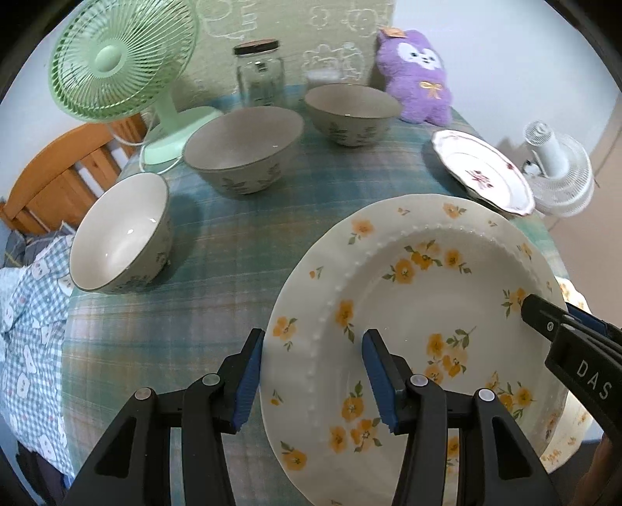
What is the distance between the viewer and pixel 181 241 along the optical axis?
22.5 centimetres

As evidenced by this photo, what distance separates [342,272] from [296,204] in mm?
147

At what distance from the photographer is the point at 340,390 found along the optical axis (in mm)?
109

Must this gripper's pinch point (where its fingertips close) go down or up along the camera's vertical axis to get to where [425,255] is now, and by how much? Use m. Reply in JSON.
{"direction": "up", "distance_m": 0.044}

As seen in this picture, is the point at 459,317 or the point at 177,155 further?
the point at 177,155

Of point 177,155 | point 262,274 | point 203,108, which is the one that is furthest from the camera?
point 203,108

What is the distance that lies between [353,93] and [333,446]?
0.383 metres

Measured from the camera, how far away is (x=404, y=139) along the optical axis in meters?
0.307

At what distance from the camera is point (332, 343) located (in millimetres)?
112

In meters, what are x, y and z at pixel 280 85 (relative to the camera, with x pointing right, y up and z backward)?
(-0.052, 0.292, -0.290)

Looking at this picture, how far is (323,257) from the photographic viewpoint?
0.396ft

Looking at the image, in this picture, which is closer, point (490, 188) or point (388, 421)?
point (388, 421)

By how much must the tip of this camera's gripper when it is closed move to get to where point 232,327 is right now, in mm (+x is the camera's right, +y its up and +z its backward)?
(-66, -12, -55)

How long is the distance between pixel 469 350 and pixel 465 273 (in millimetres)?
49

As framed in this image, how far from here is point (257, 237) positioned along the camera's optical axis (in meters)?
0.225

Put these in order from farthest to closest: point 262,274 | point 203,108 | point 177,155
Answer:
point 203,108, point 177,155, point 262,274

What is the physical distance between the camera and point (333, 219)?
23.4 cm

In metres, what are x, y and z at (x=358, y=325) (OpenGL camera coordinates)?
(0.024, -0.029, -0.124)

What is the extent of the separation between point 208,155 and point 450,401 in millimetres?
284

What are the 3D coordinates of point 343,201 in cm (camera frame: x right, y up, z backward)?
(3.1, 7.4, -24.5)

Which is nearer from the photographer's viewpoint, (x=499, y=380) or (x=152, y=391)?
(x=152, y=391)

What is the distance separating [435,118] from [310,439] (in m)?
0.479

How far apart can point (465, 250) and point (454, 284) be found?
0.023m

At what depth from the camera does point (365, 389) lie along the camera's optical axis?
114 mm

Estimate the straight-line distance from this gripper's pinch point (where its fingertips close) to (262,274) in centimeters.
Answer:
9.4

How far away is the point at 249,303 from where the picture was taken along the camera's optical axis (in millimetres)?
195

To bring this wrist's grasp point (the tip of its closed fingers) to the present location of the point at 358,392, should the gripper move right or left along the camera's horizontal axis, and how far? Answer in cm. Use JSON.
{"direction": "right", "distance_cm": 2.4}
